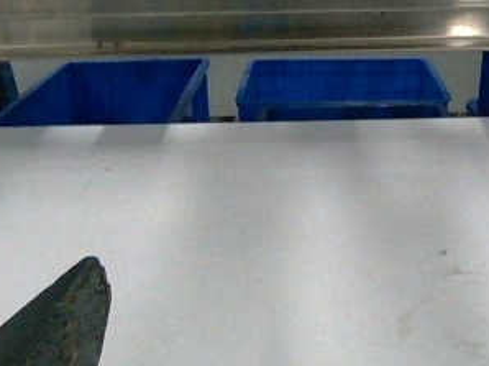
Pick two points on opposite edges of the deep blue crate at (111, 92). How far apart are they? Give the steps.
Physical span ≈ 35.4 cm
Endpoints: (23, 94), (207, 90)
Apparent span = √((207 - 23)² + (94 - 90)²) = 184 px
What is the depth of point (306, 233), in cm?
44.3
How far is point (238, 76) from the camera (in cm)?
152.1
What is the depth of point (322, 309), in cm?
38.3
